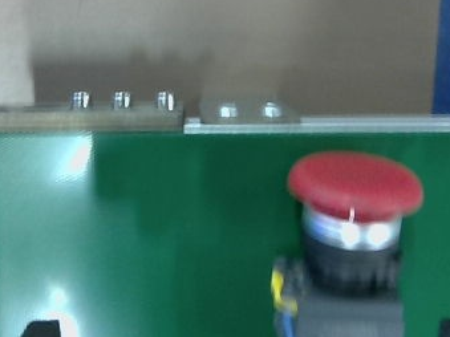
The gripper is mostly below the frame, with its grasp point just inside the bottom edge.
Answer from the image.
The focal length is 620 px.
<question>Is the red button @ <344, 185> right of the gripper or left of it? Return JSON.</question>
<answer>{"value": "right"}</answer>
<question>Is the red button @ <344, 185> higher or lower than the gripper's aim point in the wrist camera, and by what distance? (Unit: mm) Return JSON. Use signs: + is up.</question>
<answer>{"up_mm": 29}</answer>
